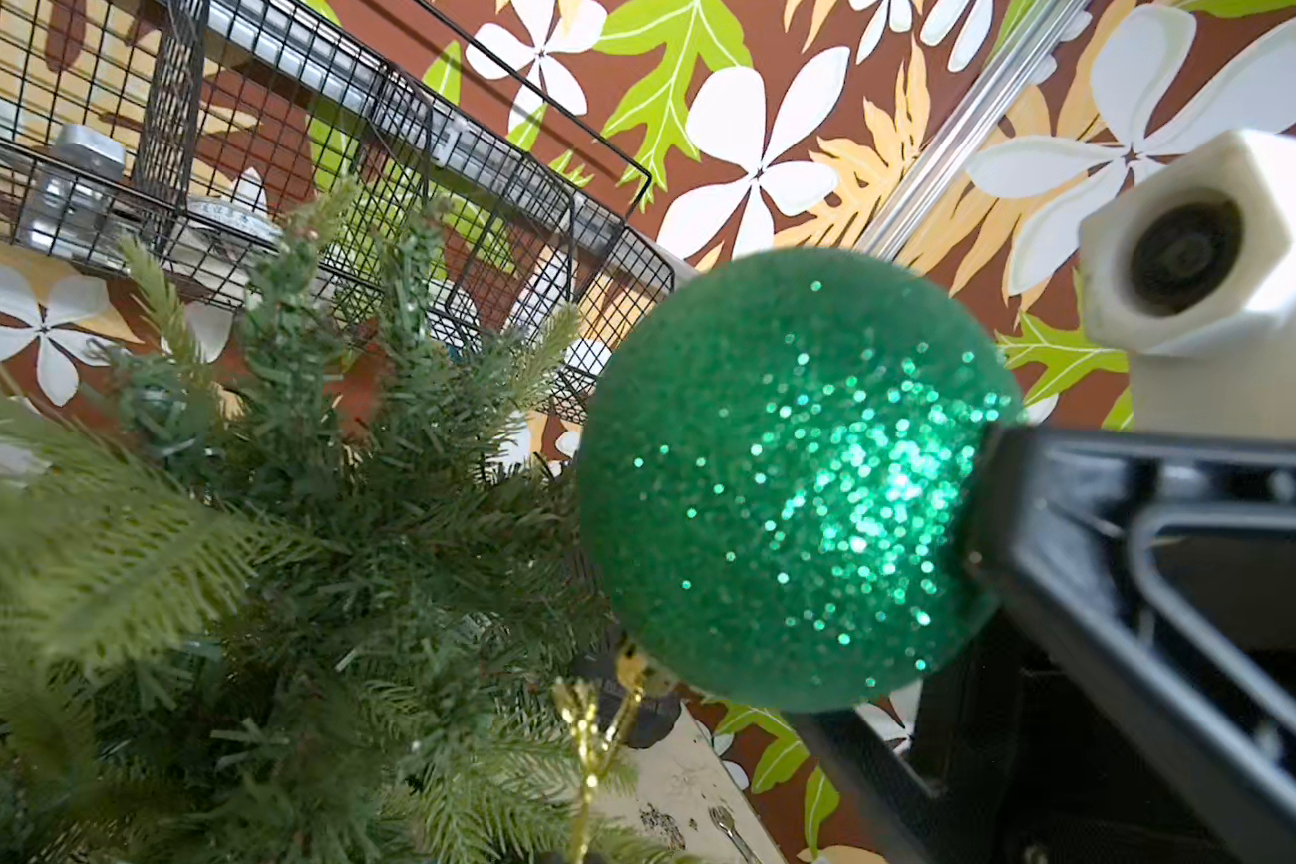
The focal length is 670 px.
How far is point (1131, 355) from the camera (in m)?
0.143
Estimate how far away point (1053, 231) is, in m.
0.670
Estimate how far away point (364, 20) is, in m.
0.413
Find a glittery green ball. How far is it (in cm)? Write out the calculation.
Location: (802, 397)
Endpoints: (580, 448), (965, 500)
Size in pixels = √((965 − 580)² + (500 − 448)²) = 388 px
True size ≈ 4.3 cm
Depth = focal length × true size ÷ size in pixels = 670 × 4.3 ÷ 388 = 7.4 cm
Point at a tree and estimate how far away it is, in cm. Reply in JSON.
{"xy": [196, 791], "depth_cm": 20.2}
